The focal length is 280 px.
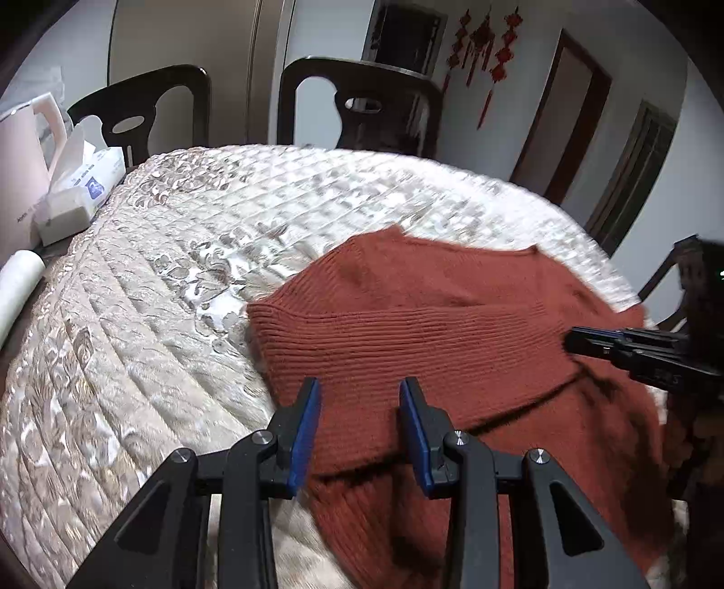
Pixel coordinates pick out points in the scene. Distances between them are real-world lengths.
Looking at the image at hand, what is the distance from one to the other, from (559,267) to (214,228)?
0.38 meters

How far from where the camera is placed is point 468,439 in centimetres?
7.5

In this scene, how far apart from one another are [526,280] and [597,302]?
12.2cm

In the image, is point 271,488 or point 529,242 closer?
point 271,488

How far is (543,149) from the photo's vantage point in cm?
192.6

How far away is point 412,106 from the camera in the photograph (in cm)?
54.2

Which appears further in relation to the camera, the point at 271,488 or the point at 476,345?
the point at 476,345

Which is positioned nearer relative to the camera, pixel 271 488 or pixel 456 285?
pixel 271 488

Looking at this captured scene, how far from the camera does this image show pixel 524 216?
0.38 metres

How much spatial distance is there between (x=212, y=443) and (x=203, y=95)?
24.50 inches

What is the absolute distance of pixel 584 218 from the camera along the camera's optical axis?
202.5cm

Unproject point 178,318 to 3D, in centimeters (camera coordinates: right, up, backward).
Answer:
(-11.5, -0.5, -15.2)

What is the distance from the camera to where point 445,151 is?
8.369 feet

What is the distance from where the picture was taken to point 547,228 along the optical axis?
1.253 feet

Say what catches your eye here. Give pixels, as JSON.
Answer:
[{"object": "tissue pack", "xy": [82, 181]}, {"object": "pink kettle", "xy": [21, 168]}]

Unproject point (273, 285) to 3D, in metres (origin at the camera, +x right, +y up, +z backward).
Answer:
(-0.058, 0.018, -0.186)

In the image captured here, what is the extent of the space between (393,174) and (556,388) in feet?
1.10

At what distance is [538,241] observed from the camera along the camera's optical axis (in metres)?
0.33
